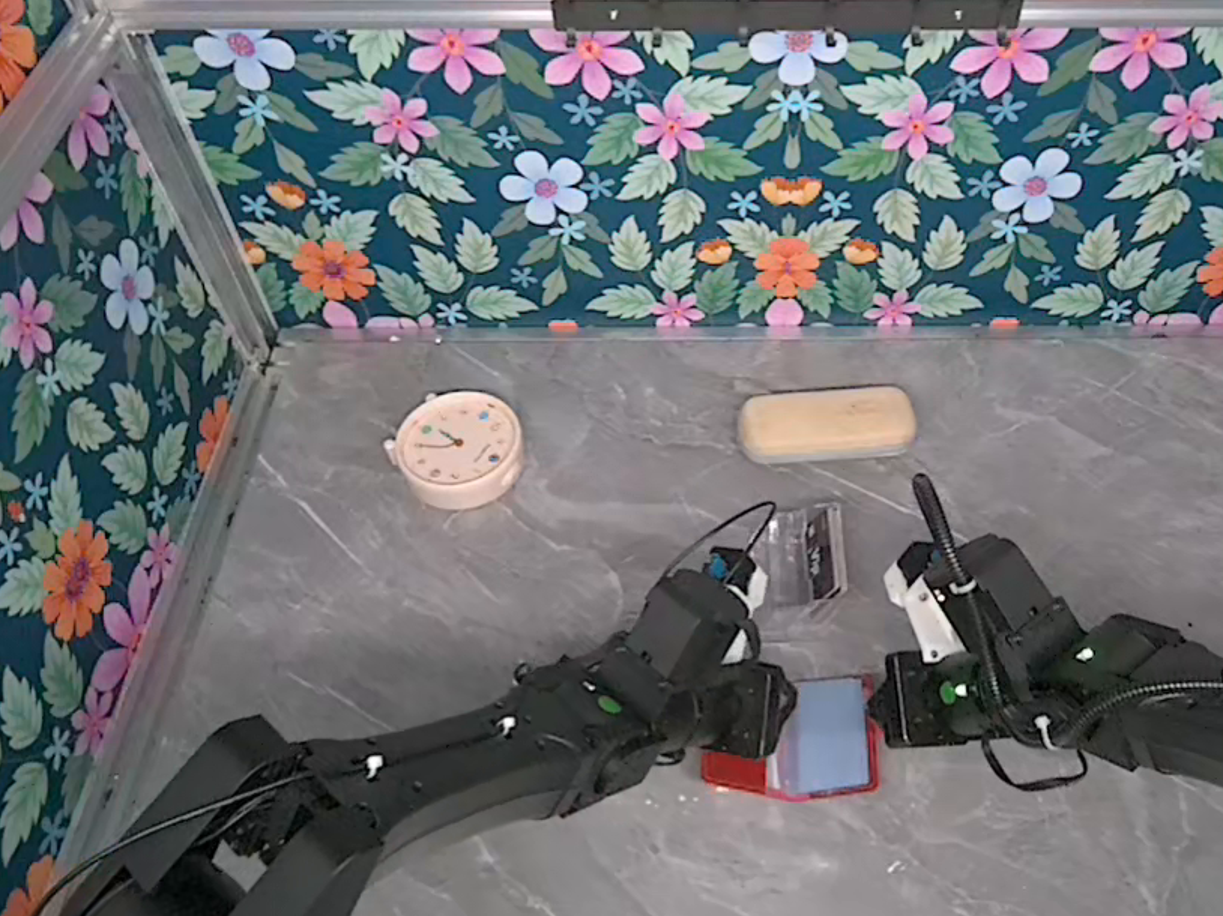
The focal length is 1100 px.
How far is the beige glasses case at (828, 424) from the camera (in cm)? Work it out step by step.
True span ≈ 18.0 cm
Opposite edges: (738, 424), (918, 424)
Apparent span = 918 - 738 = 180 px
Distance = focal length · true span / apparent span = 1100 · 18.0 / 180 = 110.0 cm
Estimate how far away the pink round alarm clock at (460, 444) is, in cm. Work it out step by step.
True span ≈ 13.3 cm
Opposite edges: (413, 491), (507, 398)
Apparent span = √((507 - 413)² + (491 - 398)²) = 132 px
Distance = focal length · true span / apparent span = 1100 · 13.3 / 132 = 110.8 cm
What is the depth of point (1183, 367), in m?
1.20
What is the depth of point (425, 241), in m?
1.17
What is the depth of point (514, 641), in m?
1.00
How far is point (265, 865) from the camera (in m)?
0.45
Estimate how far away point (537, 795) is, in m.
0.60
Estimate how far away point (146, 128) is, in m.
1.04
